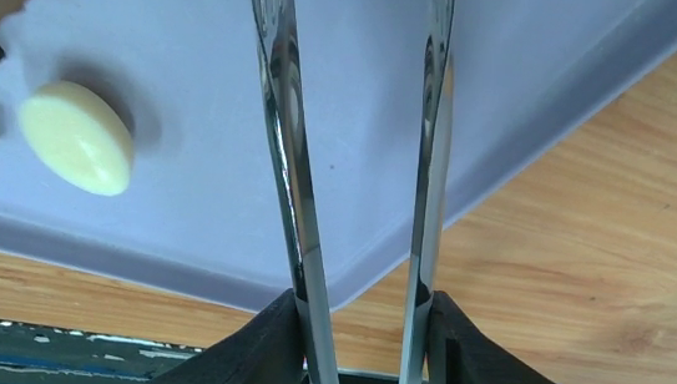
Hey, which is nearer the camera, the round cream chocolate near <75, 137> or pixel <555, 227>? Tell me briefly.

The nearer one is the round cream chocolate near <75, 137>.

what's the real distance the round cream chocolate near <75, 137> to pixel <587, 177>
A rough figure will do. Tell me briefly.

~17 centimeters

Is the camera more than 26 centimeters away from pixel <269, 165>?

no

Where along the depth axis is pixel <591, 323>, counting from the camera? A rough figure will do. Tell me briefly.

It's about 29 centimeters away.

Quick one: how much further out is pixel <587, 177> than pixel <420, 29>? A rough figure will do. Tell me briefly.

About 5 centimeters further away.

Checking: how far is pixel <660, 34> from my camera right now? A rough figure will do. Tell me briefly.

Depth: 13 centimeters.

